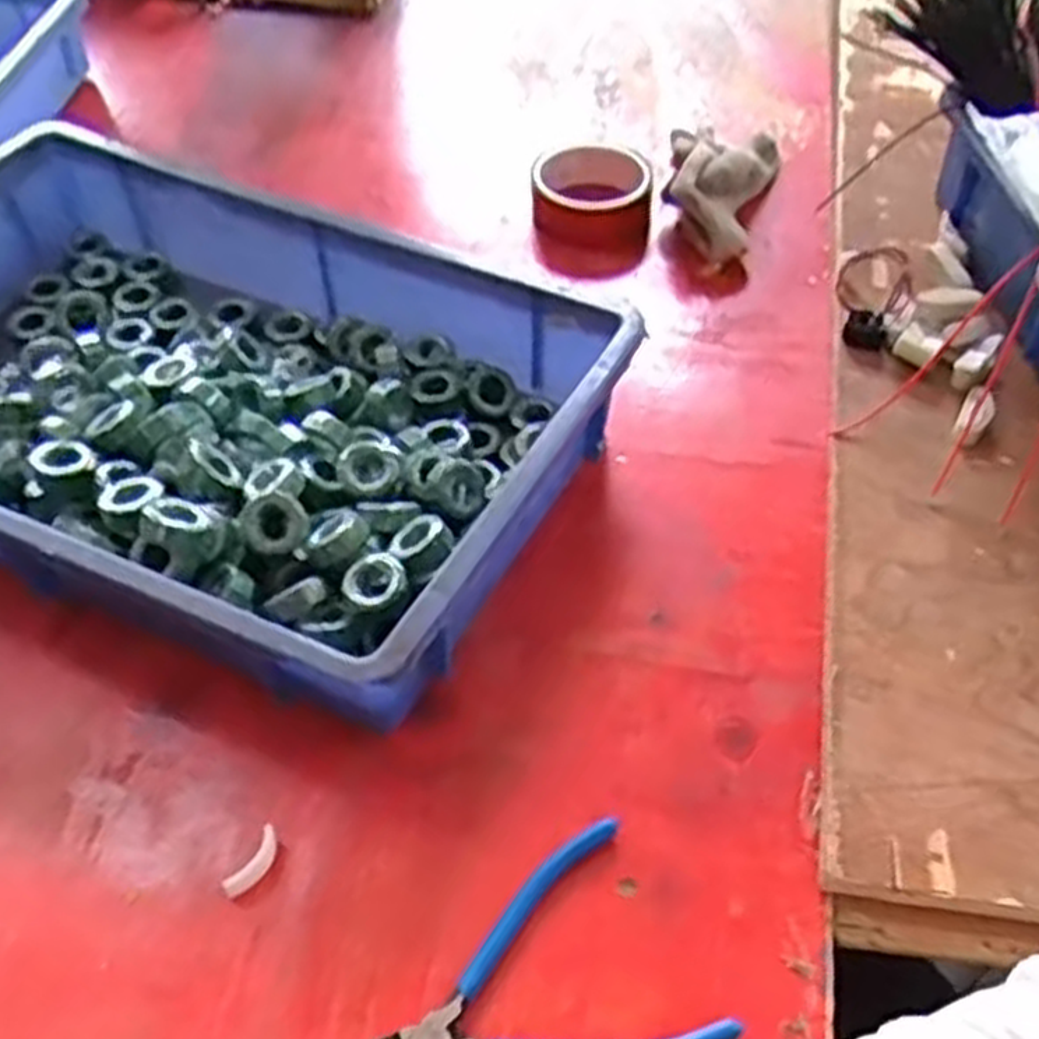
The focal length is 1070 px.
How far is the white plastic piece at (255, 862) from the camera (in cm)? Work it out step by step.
Edges: (277, 834), (228, 899)
True size ~ 3.8 cm
Apparent size = sqrt((277 - 228)**2 + (899 - 834)**2) = 81 px
Depth = focal length * true size / apparent size = 1070 * 3.8 / 81 = 50.2 cm
